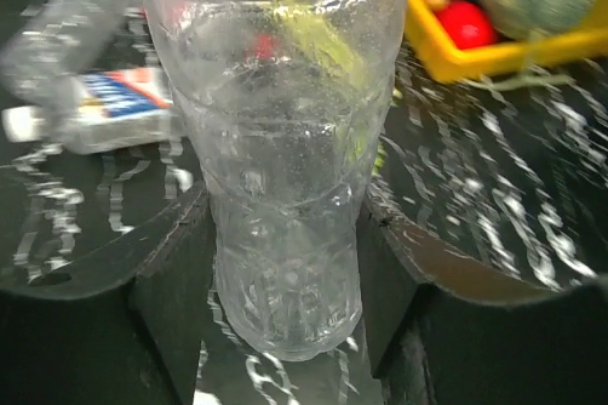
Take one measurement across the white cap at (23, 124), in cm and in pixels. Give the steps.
True span ~ 3.0 cm
Edges: (20, 106), (26, 141)
Apparent span = sqrt((26 - 20)**2 + (141 - 106)**2) = 36 px
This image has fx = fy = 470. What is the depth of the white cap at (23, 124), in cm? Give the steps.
Distance = focal length * true span / apparent span = 470 * 3.0 / 36 = 39.2 cm
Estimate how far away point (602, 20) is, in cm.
71.7
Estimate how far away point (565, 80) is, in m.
0.65
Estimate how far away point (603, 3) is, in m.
0.71
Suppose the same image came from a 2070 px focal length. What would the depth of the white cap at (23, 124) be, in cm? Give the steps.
Distance = focal length * true span / apparent span = 2070 * 3.0 / 36 = 172.5 cm
